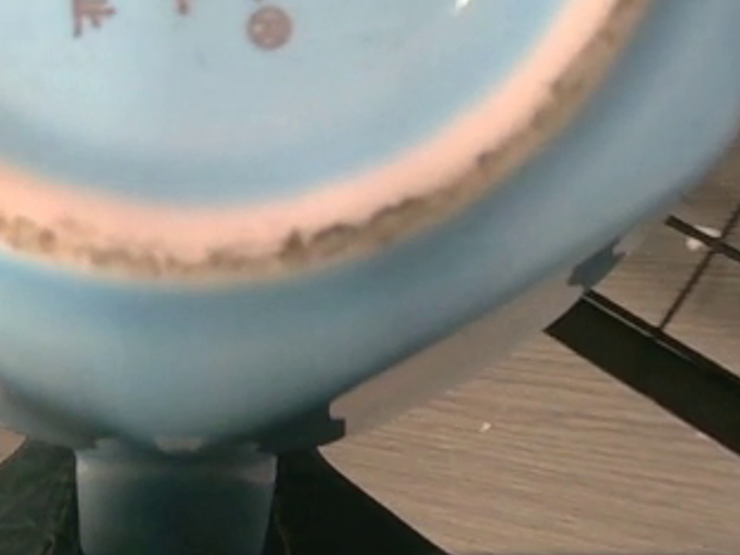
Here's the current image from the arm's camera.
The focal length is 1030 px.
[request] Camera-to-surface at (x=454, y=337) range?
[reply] approximately 7.4 cm
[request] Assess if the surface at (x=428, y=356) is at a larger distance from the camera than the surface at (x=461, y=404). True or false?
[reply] false
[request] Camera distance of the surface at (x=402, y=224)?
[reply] approximately 6.6 cm
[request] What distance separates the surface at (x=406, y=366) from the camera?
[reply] approximately 7.4 cm
